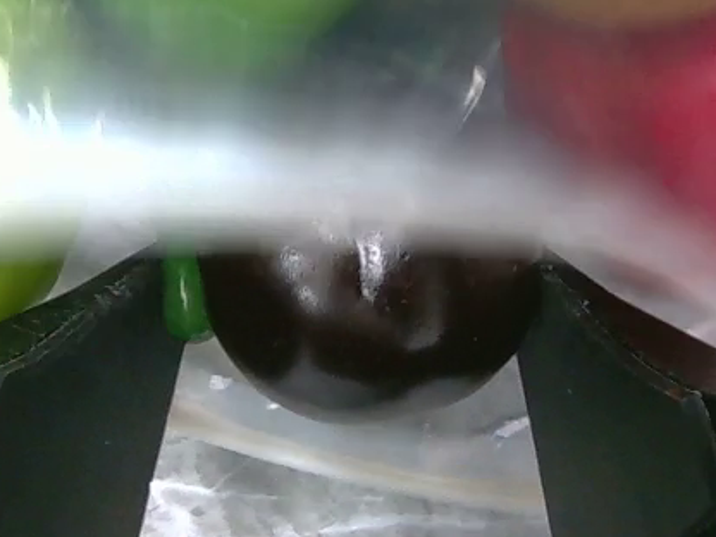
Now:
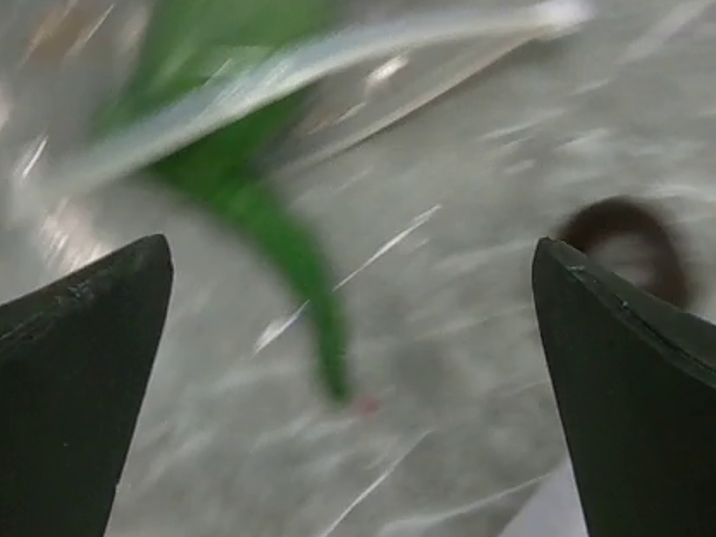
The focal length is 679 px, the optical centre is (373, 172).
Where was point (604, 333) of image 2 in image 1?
on the gripper
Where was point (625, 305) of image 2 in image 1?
on the gripper
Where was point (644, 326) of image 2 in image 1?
on the gripper
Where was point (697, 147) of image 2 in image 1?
out of view
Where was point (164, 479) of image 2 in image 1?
out of view
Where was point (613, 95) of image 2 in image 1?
out of view
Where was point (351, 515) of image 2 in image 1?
out of view
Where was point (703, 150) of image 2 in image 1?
out of view
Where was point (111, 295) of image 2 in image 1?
on the gripper
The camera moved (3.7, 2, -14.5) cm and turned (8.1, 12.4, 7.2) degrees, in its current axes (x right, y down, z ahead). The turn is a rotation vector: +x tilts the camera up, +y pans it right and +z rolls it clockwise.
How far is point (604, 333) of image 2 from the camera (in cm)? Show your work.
Same point in image 1: it moves with the camera, so can't triangulate
Estimated depth: about 10.5 cm
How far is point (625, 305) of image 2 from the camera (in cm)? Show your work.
Same point in image 1: it moves with the camera, so can't triangulate
Estimated depth: about 10.3 cm
